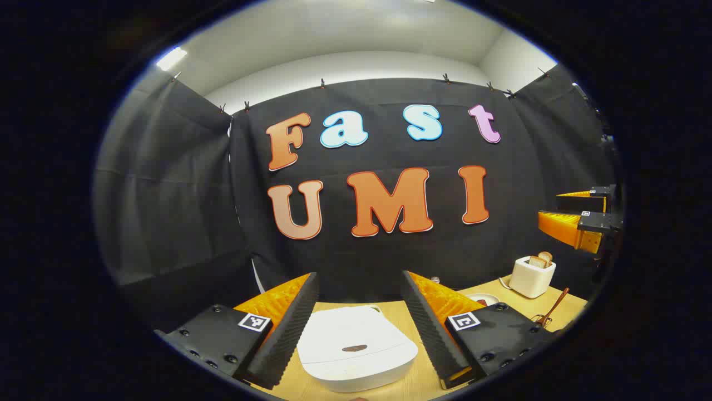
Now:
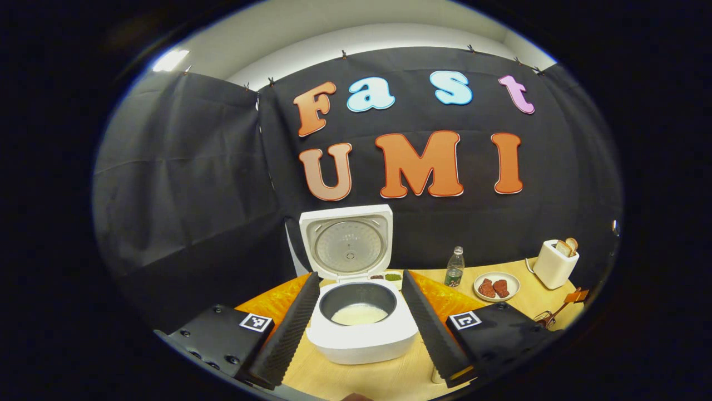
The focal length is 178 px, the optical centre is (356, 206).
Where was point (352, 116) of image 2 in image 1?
[325, 152]
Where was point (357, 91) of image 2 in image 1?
[331, 125]
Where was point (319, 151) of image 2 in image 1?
[289, 188]
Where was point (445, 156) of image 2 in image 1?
[415, 193]
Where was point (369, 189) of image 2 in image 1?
[340, 228]
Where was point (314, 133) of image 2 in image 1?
[285, 168]
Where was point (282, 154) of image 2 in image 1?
[250, 188]
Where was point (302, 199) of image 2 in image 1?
[270, 237]
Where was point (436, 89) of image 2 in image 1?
[408, 124]
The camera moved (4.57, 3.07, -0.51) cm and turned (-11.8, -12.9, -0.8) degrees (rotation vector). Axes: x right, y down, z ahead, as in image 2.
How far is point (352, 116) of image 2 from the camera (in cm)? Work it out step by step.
Match in image 1: (325, 152)
Lens distortion: too large to triangulate
Depth ~ 73.9 cm
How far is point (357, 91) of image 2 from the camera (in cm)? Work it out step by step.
Match in image 1: (331, 125)
Lens distortion: too large to triangulate
Depth ~ 69.1 cm
